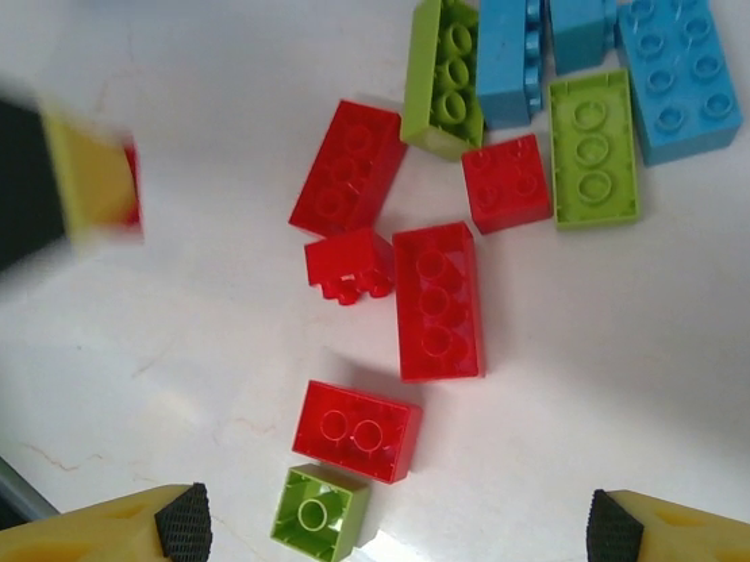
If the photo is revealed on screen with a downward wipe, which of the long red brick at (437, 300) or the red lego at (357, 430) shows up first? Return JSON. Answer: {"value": "the long red brick"}
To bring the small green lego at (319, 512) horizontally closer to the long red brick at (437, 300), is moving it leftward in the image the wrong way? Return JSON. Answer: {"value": "yes"}
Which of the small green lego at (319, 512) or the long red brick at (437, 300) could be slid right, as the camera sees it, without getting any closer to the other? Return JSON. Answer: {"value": "the long red brick"}
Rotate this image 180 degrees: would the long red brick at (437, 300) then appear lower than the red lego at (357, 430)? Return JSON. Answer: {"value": "yes"}
